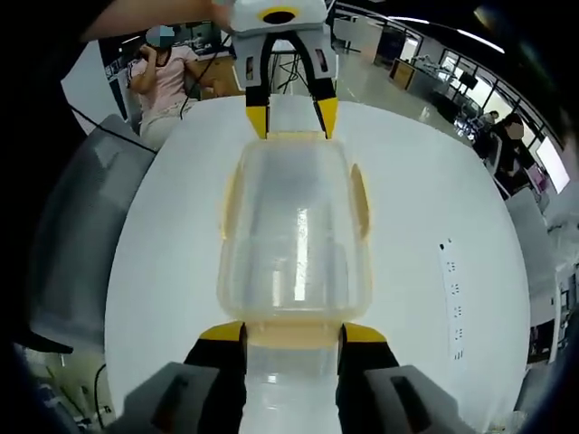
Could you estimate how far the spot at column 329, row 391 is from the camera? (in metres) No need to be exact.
roughly 0.17 metres
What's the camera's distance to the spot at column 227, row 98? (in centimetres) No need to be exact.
roughly 47 centimetres
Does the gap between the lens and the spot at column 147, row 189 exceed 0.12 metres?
yep
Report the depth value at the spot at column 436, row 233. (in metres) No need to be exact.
roughly 0.28 metres
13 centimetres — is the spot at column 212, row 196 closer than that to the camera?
nope
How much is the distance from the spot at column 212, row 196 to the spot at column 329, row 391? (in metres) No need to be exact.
roughly 0.33 metres
